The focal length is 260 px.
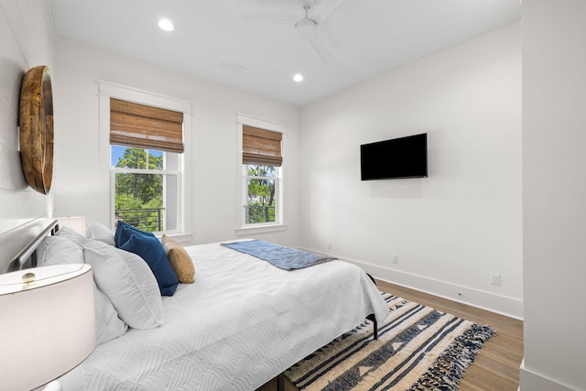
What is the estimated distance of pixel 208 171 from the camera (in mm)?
3809

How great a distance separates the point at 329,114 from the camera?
14.6 feet

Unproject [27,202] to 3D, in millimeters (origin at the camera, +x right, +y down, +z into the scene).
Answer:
(-1262, 35, 1242)

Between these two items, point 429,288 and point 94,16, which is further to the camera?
point 429,288

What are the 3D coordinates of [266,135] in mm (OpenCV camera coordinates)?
(-455, -1053, 4547)

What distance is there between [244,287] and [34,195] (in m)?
1.27

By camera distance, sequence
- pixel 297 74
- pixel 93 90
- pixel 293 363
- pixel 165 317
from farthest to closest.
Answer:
1. pixel 297 74
2. pixel 93 90
3. pixel 293 363
4. pixel 165 317

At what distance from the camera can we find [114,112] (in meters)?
3.07

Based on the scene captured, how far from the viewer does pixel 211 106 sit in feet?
12.6

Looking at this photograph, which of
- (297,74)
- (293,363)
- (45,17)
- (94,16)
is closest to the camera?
(293,363)

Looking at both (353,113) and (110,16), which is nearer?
(110,16)

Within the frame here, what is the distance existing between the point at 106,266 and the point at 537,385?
92.9 inches

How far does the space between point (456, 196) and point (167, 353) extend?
3114mm

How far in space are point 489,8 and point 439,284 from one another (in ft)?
9.38

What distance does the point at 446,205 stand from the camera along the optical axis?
10.0ft

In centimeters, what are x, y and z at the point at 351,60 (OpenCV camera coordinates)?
(73, -169, 327)

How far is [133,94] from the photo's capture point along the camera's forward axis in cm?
316

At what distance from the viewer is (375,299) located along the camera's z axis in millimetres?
2123

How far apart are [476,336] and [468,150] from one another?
6.11ft

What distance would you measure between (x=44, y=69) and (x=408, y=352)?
284 cm

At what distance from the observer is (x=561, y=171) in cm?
142

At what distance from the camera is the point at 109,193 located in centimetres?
304

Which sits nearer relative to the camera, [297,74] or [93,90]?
[93,90]
